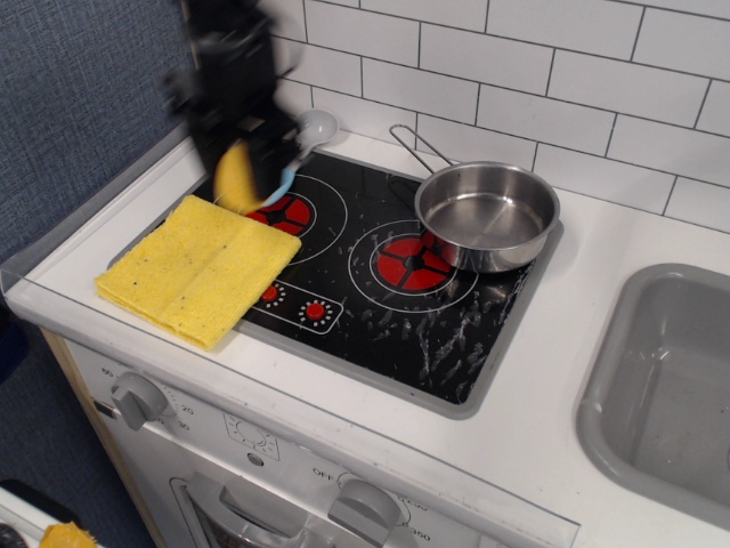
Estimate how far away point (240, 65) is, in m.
0.39
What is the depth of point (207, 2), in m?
0.37
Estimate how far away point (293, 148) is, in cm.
41.7
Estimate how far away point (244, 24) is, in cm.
38.6
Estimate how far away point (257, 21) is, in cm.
40.1
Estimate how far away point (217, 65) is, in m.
0.39
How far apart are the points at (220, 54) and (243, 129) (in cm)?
6.1
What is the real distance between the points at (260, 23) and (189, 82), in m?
0.07
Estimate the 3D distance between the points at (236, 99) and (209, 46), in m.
0.04
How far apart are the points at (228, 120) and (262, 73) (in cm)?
4.1
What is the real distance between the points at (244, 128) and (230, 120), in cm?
1.3
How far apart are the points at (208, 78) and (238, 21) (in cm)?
4.3
